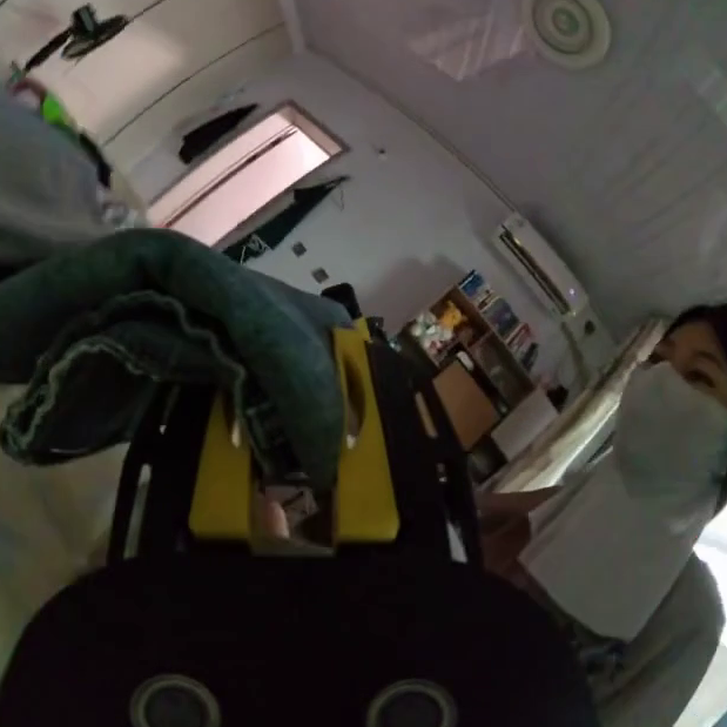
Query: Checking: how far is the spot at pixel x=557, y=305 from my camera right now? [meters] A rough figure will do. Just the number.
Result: 2.4
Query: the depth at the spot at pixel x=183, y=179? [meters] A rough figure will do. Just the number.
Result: 2.6
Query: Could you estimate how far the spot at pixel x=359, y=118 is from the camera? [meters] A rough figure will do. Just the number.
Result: 2.6
